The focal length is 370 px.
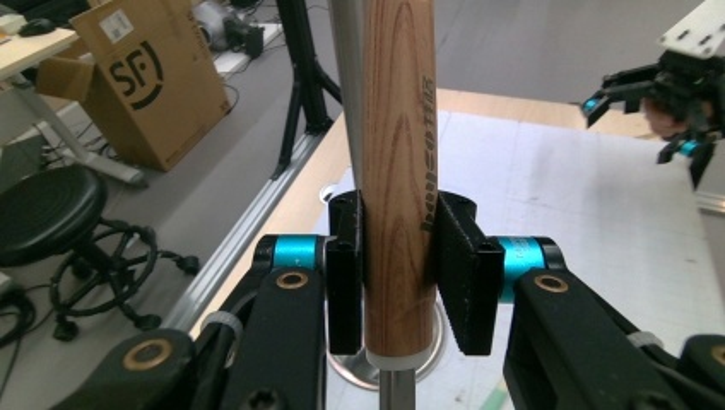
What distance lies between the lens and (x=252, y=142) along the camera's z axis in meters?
1.74

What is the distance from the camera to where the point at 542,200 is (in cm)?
54.0

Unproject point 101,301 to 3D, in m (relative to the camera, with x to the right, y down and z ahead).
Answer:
(-0.855, 0.319, 1.207)

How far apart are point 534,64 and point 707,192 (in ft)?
3.31

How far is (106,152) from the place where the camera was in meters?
1.77

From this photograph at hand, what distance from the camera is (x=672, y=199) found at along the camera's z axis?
520 mm

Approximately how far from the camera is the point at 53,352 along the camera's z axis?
44.32 inches

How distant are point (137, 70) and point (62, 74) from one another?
233 mm

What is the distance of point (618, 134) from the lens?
0.63m

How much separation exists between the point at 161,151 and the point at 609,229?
1642 mm

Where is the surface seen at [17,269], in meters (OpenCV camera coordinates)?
(-1.271, 0.239, 1.359)

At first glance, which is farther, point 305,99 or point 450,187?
point 305,99

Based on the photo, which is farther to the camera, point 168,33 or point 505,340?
point 168,33

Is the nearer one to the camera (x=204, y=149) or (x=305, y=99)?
(x=305, y=99)

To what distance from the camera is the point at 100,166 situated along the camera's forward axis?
1.61 m

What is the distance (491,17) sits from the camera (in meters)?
2.35

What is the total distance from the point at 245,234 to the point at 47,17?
1.00 m

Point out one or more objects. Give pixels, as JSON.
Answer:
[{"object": "handle", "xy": [397, 212]}]
